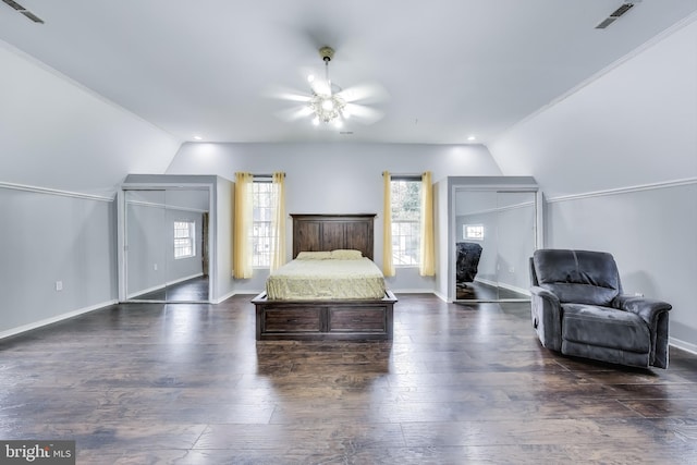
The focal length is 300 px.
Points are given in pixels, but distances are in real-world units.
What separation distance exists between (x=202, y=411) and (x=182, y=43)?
307 centimetres

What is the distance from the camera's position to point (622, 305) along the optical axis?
2934 mm

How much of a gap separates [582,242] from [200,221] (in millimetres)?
6134

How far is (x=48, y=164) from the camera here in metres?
3.67

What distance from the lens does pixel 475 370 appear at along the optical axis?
261 centimetres

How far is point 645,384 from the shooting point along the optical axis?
2357mm

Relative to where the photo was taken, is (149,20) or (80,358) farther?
(80,358)

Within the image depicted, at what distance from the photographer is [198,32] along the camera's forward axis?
254cm

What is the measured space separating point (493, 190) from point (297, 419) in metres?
4.71

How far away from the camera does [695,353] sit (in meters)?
2.90

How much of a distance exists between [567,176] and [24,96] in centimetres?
676

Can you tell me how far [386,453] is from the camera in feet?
5.41

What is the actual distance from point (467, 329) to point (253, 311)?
3024 millimetres

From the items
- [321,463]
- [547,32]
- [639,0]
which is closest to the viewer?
[321,463]

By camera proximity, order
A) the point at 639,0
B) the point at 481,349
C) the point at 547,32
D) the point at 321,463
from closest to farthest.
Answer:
the point at 321,463
the point at 639,0
the point at 547,32
the point at 481,349

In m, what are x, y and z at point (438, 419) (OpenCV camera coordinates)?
(0.59, 1.23, 1.94)

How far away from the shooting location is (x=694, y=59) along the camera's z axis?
7.80 ft

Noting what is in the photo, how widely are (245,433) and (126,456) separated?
62 cm

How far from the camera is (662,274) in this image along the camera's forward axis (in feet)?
10.5

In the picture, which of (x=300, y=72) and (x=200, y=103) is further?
(x=200, y=103)

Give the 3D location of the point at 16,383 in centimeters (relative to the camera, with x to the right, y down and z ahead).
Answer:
(-267, 122, 238)

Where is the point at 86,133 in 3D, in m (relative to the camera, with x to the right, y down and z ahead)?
(-3.43, -1.30, 3.87)

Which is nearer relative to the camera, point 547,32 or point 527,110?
point 547,32
